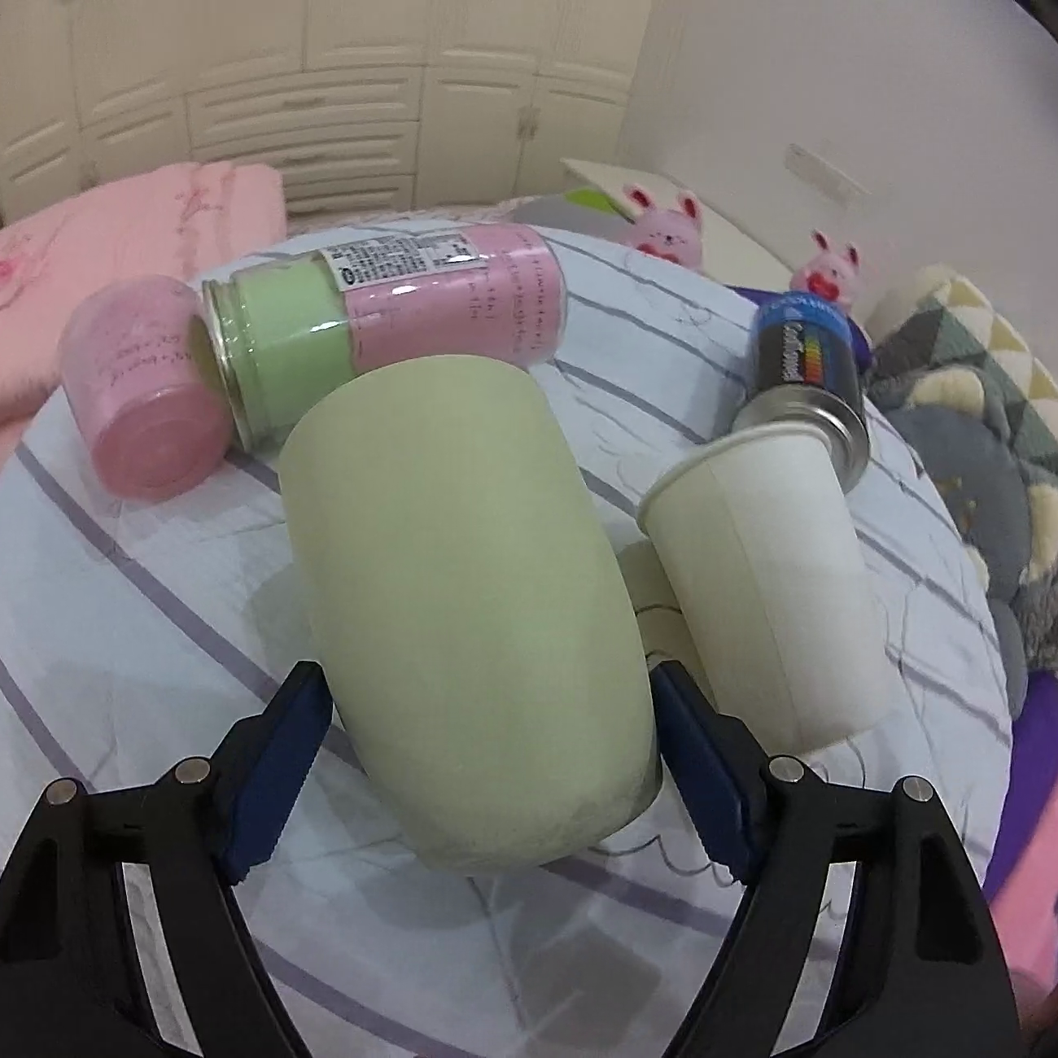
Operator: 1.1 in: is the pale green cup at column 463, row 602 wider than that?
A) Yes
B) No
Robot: A
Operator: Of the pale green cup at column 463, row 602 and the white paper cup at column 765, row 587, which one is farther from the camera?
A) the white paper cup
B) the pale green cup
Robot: A
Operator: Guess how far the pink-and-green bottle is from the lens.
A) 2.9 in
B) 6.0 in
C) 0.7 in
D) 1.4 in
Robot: B
